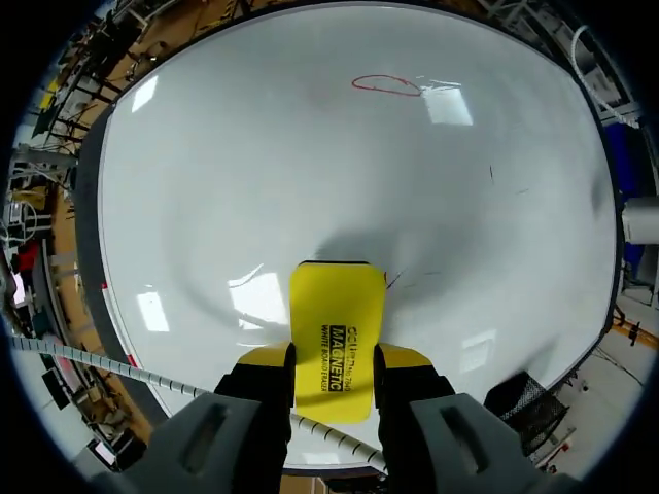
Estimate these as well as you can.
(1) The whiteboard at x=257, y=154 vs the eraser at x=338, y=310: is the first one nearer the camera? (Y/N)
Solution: N
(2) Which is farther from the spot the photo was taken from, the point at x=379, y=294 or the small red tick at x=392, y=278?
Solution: the small red tick at x=392, y=278
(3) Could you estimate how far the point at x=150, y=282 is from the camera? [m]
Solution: 0.16 m
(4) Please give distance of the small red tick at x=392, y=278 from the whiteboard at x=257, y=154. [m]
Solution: 0.14 m
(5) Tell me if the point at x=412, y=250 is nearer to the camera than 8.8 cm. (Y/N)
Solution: N
